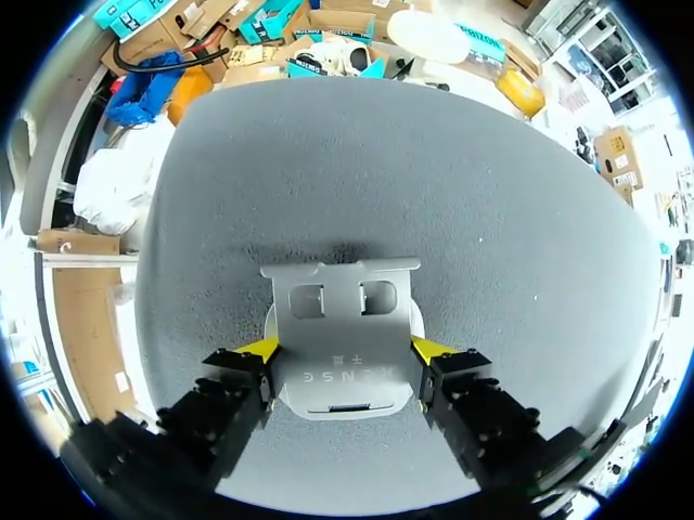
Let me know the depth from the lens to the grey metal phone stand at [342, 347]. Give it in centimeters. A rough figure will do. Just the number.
9
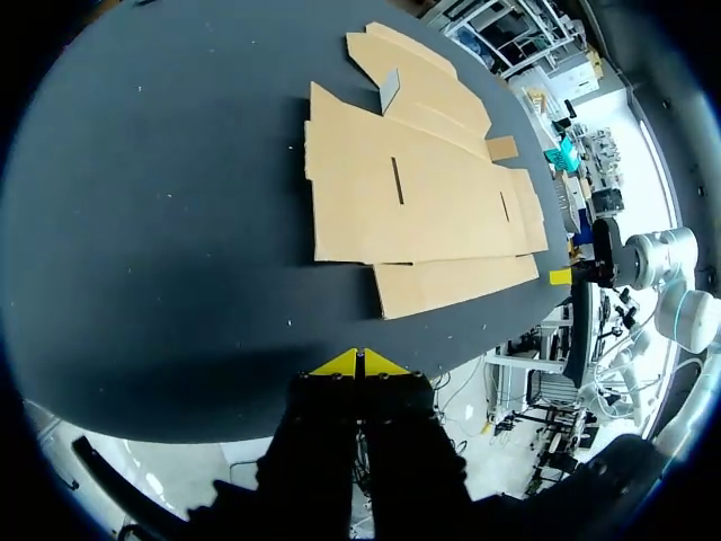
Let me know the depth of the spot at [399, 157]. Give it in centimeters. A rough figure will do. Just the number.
19
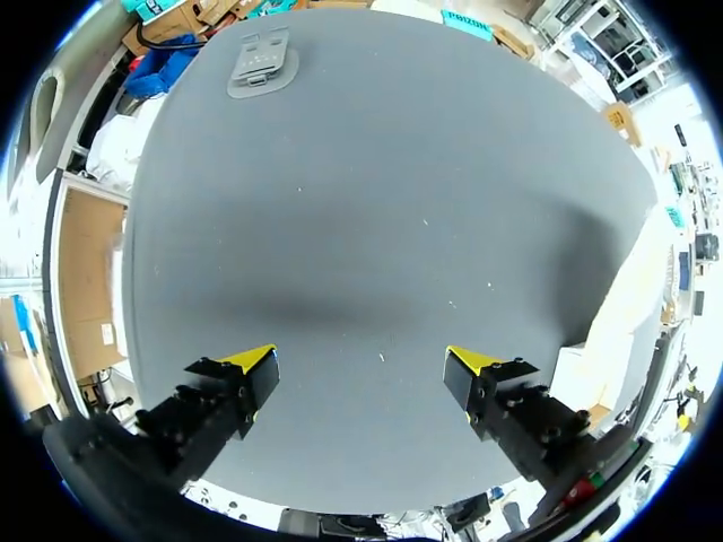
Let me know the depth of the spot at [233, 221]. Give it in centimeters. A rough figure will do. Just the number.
18
